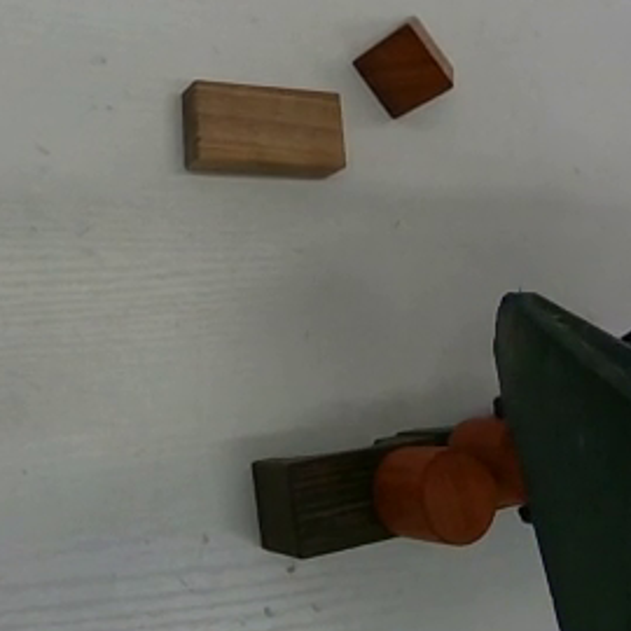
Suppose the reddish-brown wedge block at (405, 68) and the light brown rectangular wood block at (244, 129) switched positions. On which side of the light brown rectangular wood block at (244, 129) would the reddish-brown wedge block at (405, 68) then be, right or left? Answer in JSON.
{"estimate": "left"}
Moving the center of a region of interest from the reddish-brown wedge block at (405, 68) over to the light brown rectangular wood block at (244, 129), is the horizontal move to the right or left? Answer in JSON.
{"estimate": "left"}
